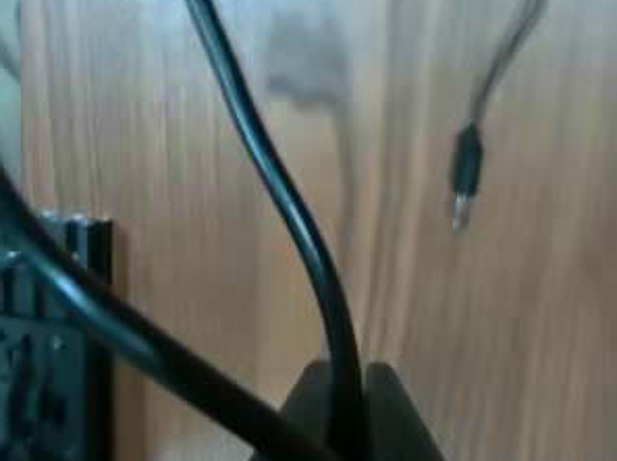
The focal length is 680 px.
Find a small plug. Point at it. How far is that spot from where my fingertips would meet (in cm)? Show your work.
Where the fingertips would meet: pixel (347, 400), depth ≈ 9.5 cm
Small plug: pixel (466, 171), depth ≈ 30.2 cm
Forward = object depth - fingertip depth = 30.2 - 9.5 = 20.7 cm
Right of the fingertips ≈ 5.1 cm
Down from the fingertips ≈ -2.9 cm
Distance = sqrt(forward^2 + right^2 + down^2) = sqrt(20.7^2 + 5.1^2 + (-2.9)^2) = 21.5 cm
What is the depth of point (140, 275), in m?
0.349
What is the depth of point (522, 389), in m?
0.300
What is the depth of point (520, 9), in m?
0.293
